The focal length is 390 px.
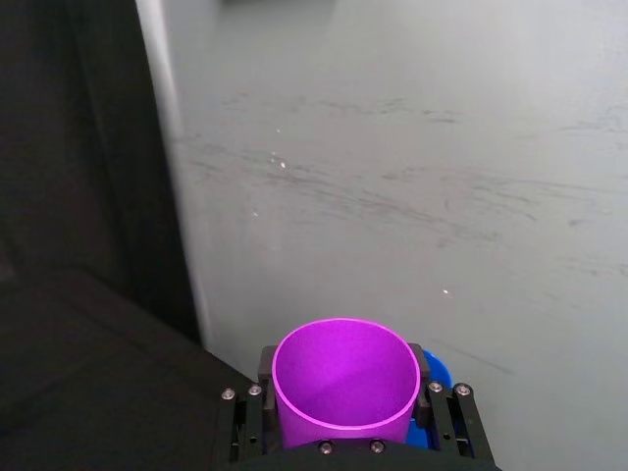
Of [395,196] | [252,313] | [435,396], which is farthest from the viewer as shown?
[252,313]

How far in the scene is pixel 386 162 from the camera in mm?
555

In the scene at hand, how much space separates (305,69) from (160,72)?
0.393 m

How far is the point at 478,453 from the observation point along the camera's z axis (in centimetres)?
11.9

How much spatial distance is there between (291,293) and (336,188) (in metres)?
0.266

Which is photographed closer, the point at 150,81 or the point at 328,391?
the point at 328,391

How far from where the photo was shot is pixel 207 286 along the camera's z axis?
101.9 cm

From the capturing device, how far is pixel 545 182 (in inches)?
16.86

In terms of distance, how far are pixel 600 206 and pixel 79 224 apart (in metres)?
0.821

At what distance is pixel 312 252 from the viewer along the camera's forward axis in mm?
714

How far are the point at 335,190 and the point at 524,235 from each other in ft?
0.942

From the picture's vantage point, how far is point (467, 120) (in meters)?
0.463

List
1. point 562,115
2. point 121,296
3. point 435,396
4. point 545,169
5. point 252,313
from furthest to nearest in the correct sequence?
point 252,313 → point 121,296 → point 545,169 → point 562,115 → point 435,396

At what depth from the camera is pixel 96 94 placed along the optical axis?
70.1cm

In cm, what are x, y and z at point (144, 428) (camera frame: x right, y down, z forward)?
(-17.4, 19.9, 39.6)

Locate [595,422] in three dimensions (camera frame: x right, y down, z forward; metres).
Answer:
(0.350, 0.232, 0.477)

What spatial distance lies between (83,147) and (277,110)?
36.7cm

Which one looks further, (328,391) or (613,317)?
(613,317)

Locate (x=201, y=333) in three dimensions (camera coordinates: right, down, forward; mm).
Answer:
(-321, 279, 1108)

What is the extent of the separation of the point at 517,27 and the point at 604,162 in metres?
0.166

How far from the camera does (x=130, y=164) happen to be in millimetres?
785

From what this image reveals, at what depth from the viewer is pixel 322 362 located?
0.541 ft

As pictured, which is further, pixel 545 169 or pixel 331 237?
pixel 331 237
